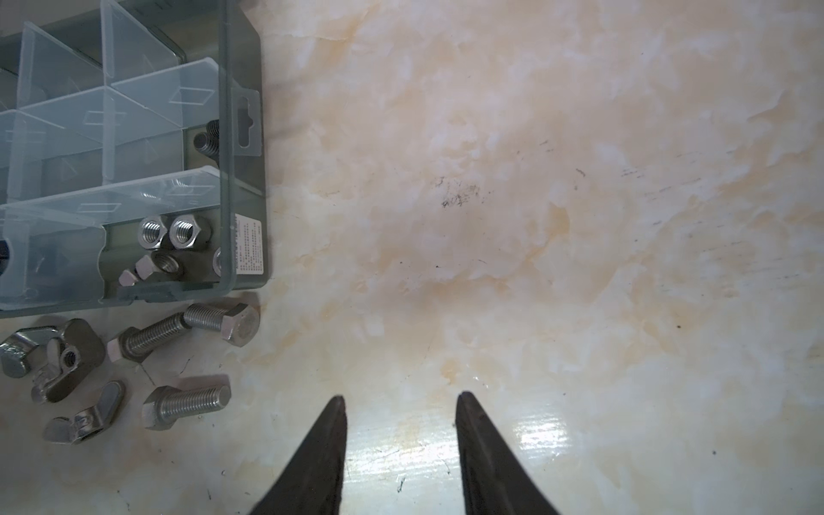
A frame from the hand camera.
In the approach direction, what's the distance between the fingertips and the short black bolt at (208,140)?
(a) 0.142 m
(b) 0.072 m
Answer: (a)
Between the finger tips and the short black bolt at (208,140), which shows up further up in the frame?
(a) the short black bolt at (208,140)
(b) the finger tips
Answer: (a)
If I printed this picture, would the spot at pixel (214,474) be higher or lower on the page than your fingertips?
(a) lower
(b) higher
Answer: (a)
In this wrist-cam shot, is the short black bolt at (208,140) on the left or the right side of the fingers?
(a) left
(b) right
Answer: (a)
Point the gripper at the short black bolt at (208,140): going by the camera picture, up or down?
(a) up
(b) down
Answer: (a)
